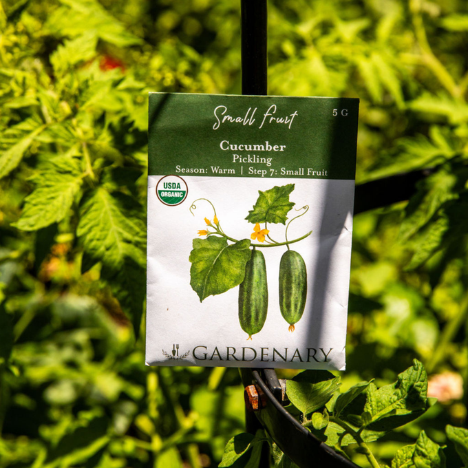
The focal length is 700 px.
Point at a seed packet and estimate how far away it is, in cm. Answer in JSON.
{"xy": [249, 229], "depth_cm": 29.1}
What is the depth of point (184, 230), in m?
0.291
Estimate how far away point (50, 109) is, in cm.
33.2
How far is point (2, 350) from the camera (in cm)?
31.6
